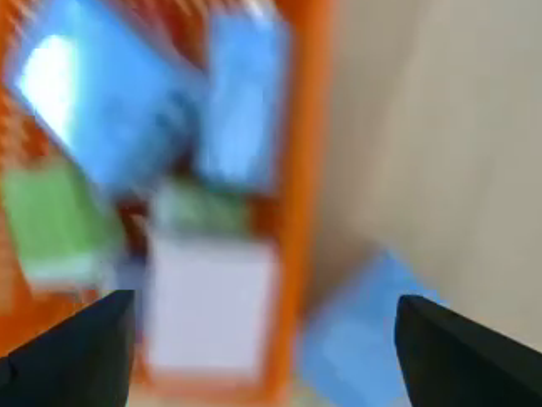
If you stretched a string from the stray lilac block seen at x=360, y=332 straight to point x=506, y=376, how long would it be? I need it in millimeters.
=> ~124 mm
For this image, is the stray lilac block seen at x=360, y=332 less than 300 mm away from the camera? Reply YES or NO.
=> YES
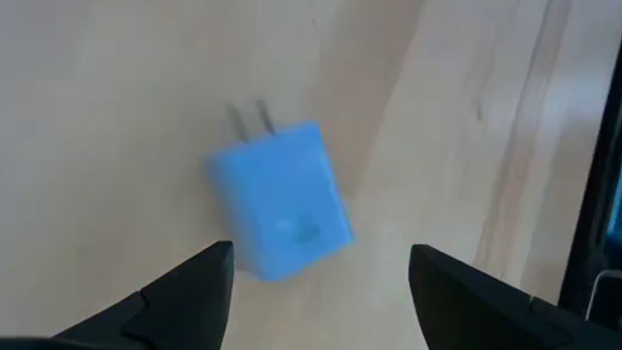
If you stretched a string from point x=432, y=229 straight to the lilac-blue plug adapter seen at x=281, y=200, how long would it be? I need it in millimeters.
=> ~113 mm
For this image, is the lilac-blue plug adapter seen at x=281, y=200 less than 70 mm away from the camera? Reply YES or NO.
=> NO
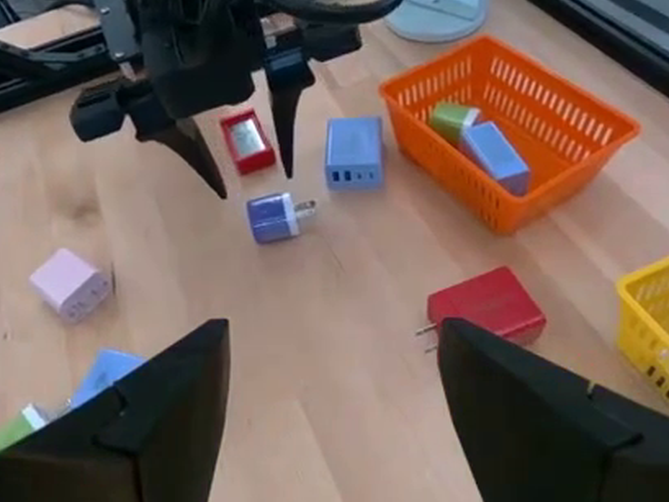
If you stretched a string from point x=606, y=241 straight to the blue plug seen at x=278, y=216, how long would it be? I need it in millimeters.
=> ~232 mm
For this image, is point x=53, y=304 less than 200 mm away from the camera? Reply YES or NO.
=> NO
